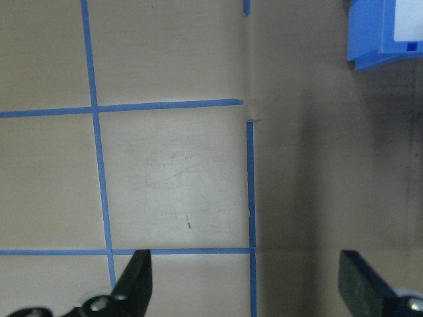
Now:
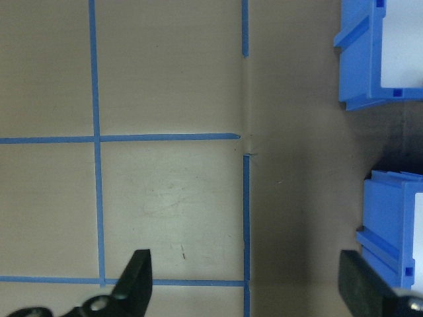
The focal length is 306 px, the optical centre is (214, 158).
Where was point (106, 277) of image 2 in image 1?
[113, 247]
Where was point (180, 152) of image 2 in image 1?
[181, 120]
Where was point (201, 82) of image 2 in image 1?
[201, 45]
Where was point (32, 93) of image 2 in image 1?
[24, 63]
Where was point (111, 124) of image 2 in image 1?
[108, 93]
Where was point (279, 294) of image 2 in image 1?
[285, 260]
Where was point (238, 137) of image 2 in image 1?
[241, 102]
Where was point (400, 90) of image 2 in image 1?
[415, 44]
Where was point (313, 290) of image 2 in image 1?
[320, 256]
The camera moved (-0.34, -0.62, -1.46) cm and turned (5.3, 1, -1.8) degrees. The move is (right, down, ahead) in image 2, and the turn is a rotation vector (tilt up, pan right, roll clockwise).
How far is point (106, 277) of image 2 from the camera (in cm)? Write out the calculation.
Match in image 1: (113, 247)
Lens distortion: small
Corrected for the turn = (113, 247) rotated by (-5.3, -1, 1.8) degrees = (100, 276)
Disparity in x = 100 - 106 = -6 px, too small to triangulate
Estimated depth: about 51.0 cm
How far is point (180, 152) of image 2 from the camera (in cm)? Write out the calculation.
Match in image 1: (181, 120)
Lens distortion: small
Corrected for the turn = (181, 120) rotated by (-5.3, -1, 1.8) degrees = (177, 147)
Disparity in y = 147 - 152 = -5 px, too small to triangulate
Estimated depth: about 48.9 cm
